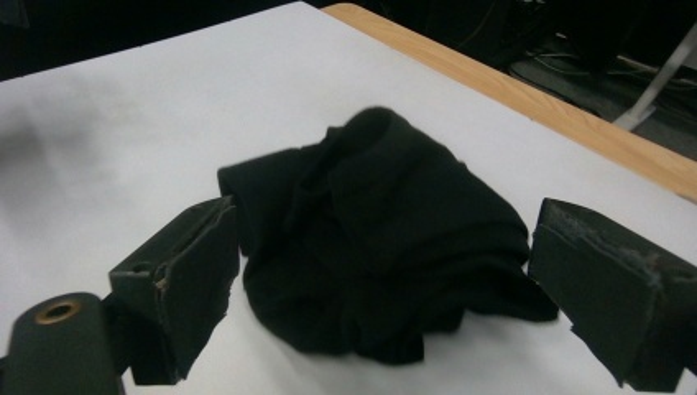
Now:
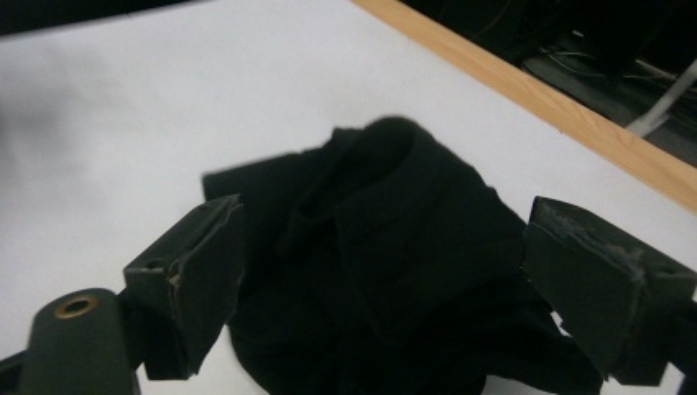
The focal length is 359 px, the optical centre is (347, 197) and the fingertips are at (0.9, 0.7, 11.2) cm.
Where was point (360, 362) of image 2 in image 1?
[358, 303]
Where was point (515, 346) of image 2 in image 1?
[486, 285]
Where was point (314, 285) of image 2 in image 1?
[317, 251]
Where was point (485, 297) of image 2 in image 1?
[458, 244]
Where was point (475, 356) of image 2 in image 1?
[453, 292]
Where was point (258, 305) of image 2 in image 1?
[271, 272]
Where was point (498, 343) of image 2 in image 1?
[472, 283]
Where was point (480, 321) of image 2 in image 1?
[456, 265]
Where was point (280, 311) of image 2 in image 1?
[290, 274]
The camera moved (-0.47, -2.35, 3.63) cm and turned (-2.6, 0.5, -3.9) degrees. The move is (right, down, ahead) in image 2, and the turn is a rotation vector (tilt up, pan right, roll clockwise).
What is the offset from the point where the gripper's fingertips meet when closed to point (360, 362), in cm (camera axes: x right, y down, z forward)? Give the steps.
Match in image 1: (358, 303)
Lens distortion: small
With the camera's turn undone = (358, 303) rotated by (2.6, -0.5, 3.9) degrees = (348, 286)
Parallax in y = 286 - 362 = -76 px
Pixels from centre = 286 - 197 = 89 px
Depth = (focal length * move down - pixels from centre * move ahead) / parallax = (359 * (-2.35) - 89 * 3.63) / (-76) = (-843.65 - 323.07) / (-76) = -1166.72 / (-76) = 15.4 cm
Right of the camera = (x - centre x) * depth / focal length = (360 - 347) * 15.4 / 359 = 0.6 cm
Down from the camera = (y - centre y) * depth / focal length = (362 - 197) * 15.4 / 359 = 7.1 cm
From the fingertips = (right, down, depth) - fingertips = (0.6, 7.1, 15.4) - (0.9, 0.7, 11.2) = (-0.3, 6.4, 4.2) cm
Is that point where the fingertips would close? no
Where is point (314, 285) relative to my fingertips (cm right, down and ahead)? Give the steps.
Match in image 1: (317, 251)
Lens distortion: small
With the camera's turn undone = (317, 251) rotated by (2.6, -0.5, 3.9) degrees = (311, 232)
Parallax in y = 232 - 285 = -53 px
Pixels from centre = 232 - 197 = 35 px
Depth = (focal length * move down - pixels from centre * move ahead) / parallax = (359 * (-2.35) - 35 * 3.63) / (-53) = (-843.65 - 127.05) / (-53) = -970.7 / (-53) = 18.3 cm
Right of the camera = (x - centre x) * depth / focal length = (314 - 347) * 18.3 / 359 = -1.7 cm
Down from the camera = (y - centre y) * depth / focal length = (285 - 197) * 18.3 / 359 = 4.5 cm
From the fingertips = (right, down, depth) - fingertips = (-1.7, 4.5, 18.3) - (0.9, 0.7, 11.2) = (-2.6, 3.8, 7.1) cm
Is that point where the fingertips would close? no
